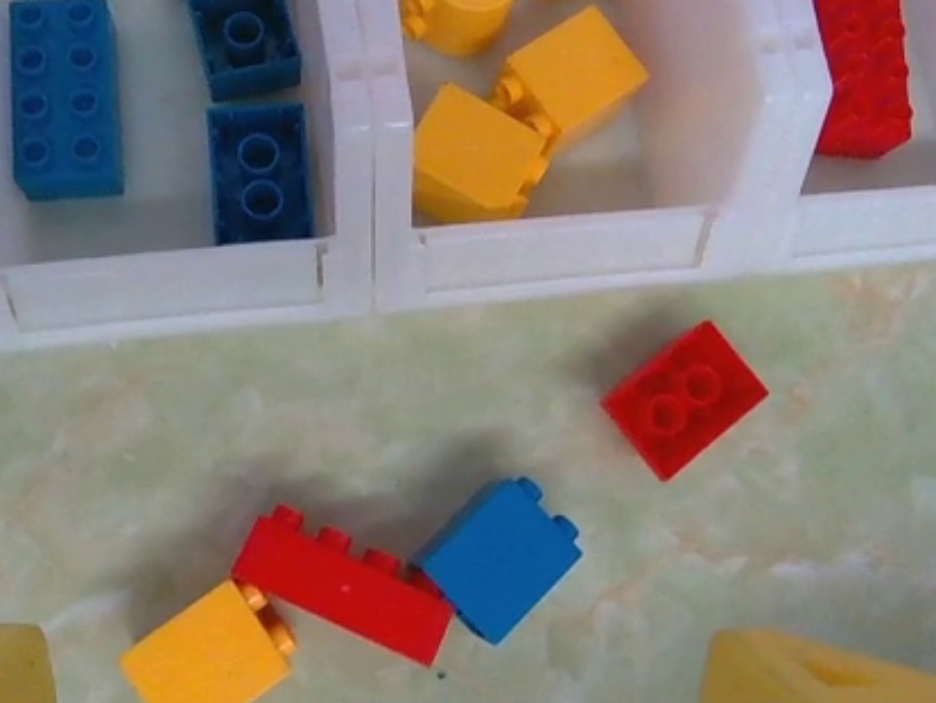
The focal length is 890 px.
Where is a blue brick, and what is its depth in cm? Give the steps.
Position in the image: (62, 39)
Edge pixels: (59, 1), (70, 197)
Apparent span = √((70 − 59)² + (197 − 1)²) = 196 px
Real span ≈ 6.6 cm
Depth = focal length × real span ÷ apparent span = 890 × 6.6 ÷ 196 = 30.0 cm
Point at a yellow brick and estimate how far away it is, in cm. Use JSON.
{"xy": [218, 654], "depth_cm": 25.0}
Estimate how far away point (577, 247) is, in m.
0.275
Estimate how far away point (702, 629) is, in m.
0.295
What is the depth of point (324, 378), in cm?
30.1
